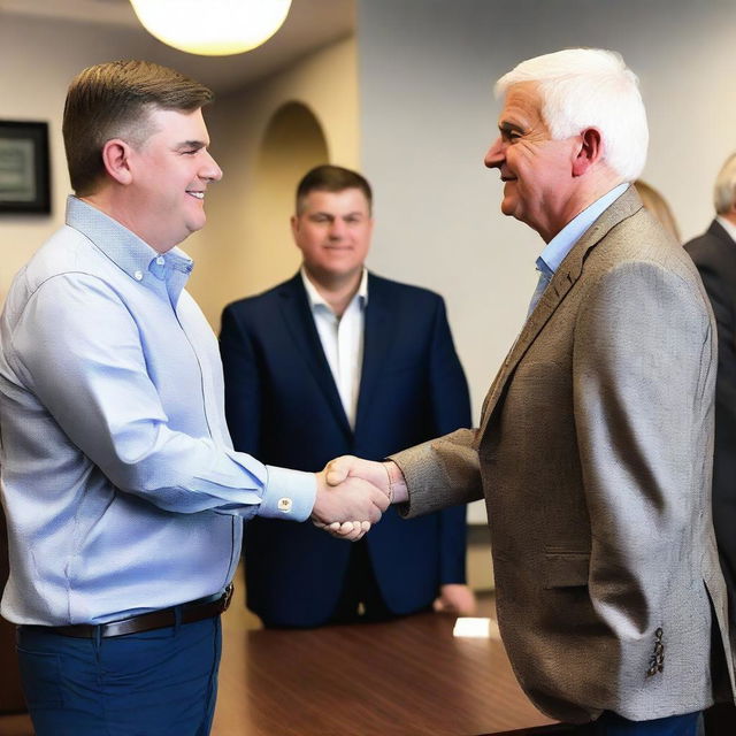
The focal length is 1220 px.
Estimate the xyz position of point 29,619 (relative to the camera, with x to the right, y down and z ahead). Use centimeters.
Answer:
(-52, 39, 187)

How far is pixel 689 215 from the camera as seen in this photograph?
17.4ft

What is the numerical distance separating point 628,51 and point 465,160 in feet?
2.97

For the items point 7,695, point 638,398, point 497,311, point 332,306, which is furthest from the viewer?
point 497,311

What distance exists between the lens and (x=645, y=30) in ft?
17.0

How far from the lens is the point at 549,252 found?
6.56 ft

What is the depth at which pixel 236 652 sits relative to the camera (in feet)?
10.5

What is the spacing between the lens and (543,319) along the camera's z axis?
6.35ft

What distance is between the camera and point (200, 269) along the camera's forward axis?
6.95 metres

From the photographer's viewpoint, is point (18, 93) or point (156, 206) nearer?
point (156, 206)

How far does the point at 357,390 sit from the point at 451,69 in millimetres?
1841

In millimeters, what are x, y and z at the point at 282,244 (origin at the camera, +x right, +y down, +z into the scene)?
(-461, -665, 6539)

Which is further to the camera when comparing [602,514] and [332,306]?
[332,306]

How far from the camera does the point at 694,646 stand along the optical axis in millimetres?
1835

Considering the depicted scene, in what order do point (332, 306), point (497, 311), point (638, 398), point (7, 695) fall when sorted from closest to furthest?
point (638, 398) → point (7, 695) → point (332, 306) → point (497, 311)

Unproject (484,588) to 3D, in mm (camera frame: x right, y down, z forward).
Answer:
(508, 958, 5289)

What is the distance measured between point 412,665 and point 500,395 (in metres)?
1.30

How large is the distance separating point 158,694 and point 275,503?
1.15 ft

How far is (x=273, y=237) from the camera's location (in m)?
6.53

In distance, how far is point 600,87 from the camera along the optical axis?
1984 millimetres

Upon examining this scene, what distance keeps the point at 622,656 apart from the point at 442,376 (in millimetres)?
1905

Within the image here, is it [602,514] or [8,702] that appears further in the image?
[8,702]

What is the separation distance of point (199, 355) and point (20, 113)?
158 inches
